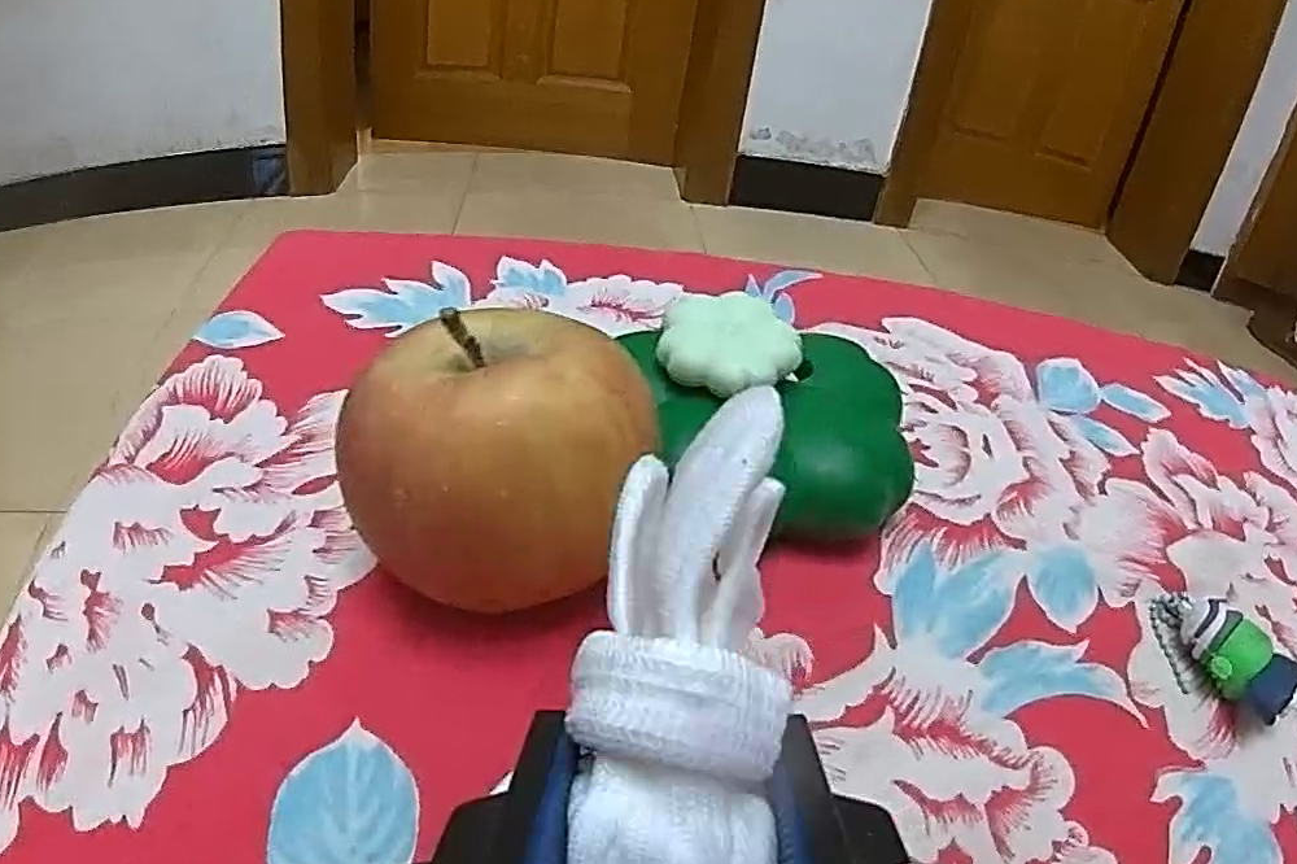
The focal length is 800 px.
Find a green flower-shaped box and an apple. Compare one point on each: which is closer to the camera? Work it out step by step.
Green flower-shaped box: pixel (844, 466), depth ≈ 20.1 cm
Apple: pixel (492, 437), depth ≈ 14.4 cm
Comparison: 14.4 < 20.1
Closer: apple
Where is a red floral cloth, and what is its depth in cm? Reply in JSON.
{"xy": [210, 718], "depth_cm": 15.0}
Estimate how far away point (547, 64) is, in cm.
162.4
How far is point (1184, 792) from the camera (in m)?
0.17
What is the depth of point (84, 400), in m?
1.00
